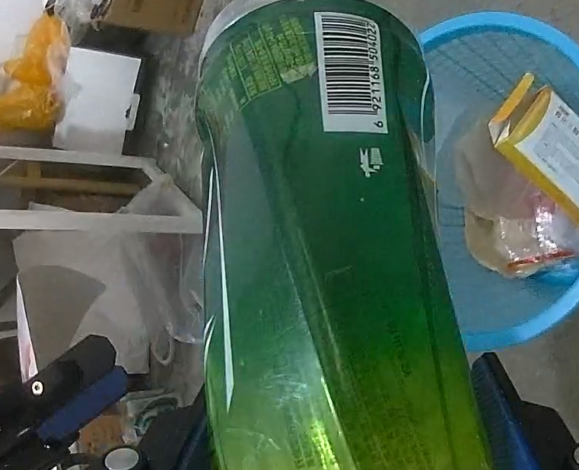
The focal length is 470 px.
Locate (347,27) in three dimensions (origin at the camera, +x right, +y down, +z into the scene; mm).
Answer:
(13, -52, 109)

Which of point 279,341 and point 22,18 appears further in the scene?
point 22,18

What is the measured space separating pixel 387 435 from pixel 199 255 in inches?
42.68

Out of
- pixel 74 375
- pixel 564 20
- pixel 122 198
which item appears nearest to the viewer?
pixel 74 375

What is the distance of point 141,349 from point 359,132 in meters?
1.538

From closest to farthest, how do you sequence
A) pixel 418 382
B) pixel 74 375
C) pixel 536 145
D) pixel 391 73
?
1. pixel 418 382
2. pixel 391 73
3. pixel 74 375
4. pixel 536 145

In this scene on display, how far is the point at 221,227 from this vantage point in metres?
0.100

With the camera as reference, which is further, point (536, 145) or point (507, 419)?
point (536, 145)

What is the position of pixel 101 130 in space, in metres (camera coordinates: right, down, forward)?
(-0.672, -0.369, 1.542)

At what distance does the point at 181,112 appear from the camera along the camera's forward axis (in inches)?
51.41

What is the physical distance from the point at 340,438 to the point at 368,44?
9.0 cm

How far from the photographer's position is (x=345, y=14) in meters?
0.111

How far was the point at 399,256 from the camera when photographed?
0.088m

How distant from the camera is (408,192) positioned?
0.095 metres

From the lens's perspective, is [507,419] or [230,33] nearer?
[507,419]

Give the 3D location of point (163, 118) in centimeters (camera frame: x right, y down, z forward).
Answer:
(-40.2, -36.7, 141.7)

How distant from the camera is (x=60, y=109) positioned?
1.515 m

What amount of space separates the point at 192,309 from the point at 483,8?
3.048 ft

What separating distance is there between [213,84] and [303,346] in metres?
0.073

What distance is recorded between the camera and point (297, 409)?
0.076m

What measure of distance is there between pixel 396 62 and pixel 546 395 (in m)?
0.484

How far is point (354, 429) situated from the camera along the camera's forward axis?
2.87 inches

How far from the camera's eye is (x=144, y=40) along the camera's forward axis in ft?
5.177
